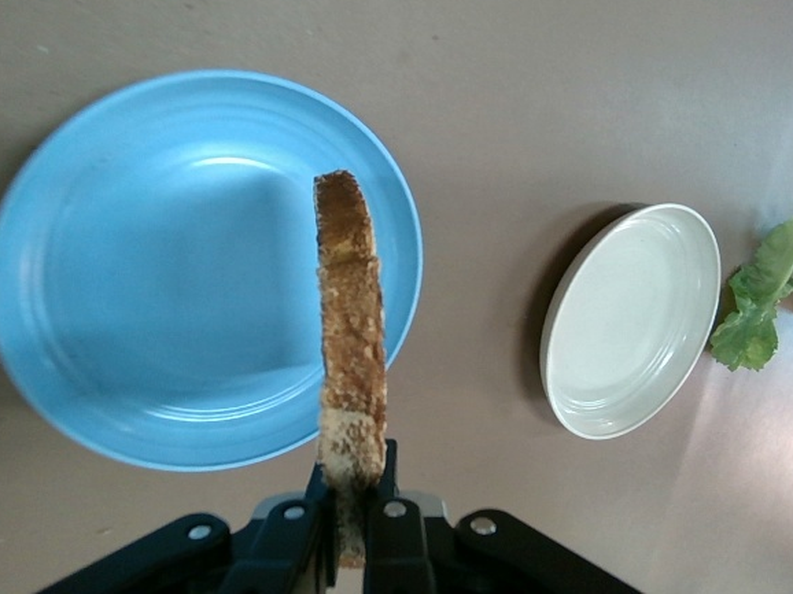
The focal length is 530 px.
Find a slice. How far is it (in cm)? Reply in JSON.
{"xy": [353, 335], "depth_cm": 12.7}
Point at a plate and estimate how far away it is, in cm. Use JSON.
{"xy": [157, 280], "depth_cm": 25.1}
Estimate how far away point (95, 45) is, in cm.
22.2
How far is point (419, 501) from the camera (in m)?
0.128
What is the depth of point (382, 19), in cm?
27.7
